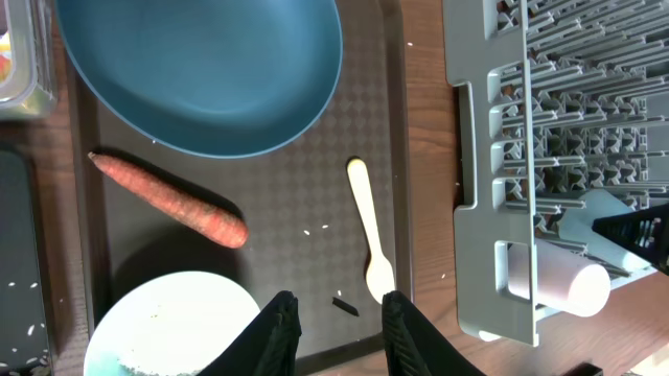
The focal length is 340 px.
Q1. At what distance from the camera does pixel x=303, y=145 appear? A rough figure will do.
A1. Roughly 33 centimeters from the viewpoint.

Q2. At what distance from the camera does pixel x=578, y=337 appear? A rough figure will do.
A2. Roughly 56 centimeters from the viewpoint.

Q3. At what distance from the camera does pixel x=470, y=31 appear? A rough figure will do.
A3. Roughly 38 centimeters from the viewpoint.

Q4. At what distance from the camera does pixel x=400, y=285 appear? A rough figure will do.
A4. Roughly 38 centimeters from the viewpoint.

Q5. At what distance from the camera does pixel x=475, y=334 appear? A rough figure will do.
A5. Roughly 42 centimeters from the viewpoint.

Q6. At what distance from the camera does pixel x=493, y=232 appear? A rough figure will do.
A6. Roughly 38 centimeters from the viewpoint.

